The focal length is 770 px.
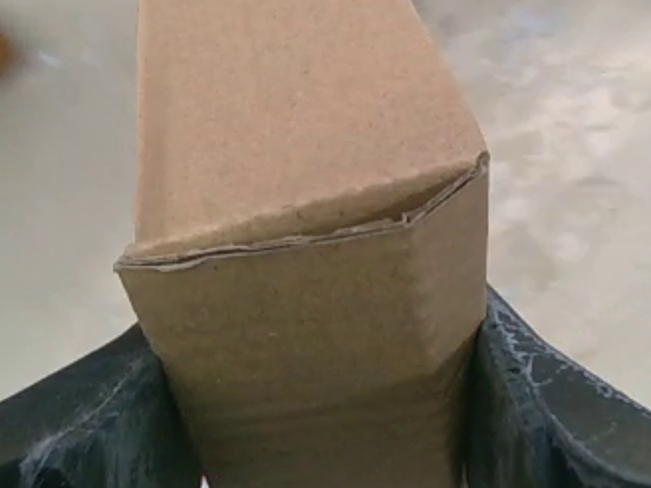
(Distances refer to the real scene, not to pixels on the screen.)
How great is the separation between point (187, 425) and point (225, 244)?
3.3 cm

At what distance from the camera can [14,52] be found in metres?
0.401

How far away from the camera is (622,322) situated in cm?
42.2

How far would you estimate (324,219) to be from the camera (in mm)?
92

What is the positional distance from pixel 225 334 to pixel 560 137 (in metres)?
0.393

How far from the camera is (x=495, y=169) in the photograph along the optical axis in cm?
43.7

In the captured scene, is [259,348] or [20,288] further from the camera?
[20,288]

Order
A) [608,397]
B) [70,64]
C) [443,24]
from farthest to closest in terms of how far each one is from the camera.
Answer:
[443,24], [70,64], [608,397]

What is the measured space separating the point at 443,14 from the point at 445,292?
399 millimetres

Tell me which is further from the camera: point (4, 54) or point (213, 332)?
point (4, 54)

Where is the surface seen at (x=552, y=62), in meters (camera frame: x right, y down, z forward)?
(0.144, -0.115, 0.472)

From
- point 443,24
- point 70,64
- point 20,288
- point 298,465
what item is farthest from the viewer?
point 443,24

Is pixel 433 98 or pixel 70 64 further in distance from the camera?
pixel 70 64

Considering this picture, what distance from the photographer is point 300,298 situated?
9.7cm

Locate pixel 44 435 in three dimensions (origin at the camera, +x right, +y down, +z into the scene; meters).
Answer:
(-0.027, 0.018, 0.080)

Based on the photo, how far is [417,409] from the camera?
11.2 cm

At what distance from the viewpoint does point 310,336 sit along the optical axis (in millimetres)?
101

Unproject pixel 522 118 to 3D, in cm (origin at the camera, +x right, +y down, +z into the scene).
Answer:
(11.9, -7.6, 45.3)

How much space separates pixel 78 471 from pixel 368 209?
4.1 cm

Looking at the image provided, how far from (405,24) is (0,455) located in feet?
0.253

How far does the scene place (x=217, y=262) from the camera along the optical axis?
9.3 centimetres

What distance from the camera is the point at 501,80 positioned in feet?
1.505
